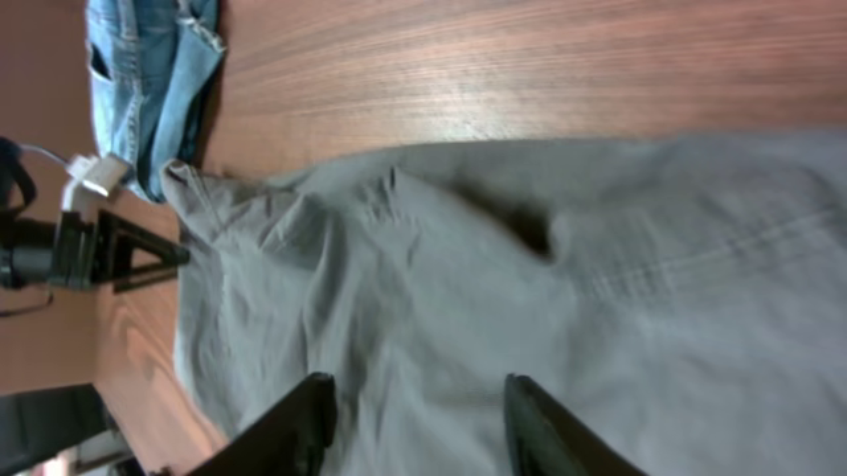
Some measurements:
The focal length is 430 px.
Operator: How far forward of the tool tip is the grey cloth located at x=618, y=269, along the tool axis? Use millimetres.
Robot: 80 millimetres
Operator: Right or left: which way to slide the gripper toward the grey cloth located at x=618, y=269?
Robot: right
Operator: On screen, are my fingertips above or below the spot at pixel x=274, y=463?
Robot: above
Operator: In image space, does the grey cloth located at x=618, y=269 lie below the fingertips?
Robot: no
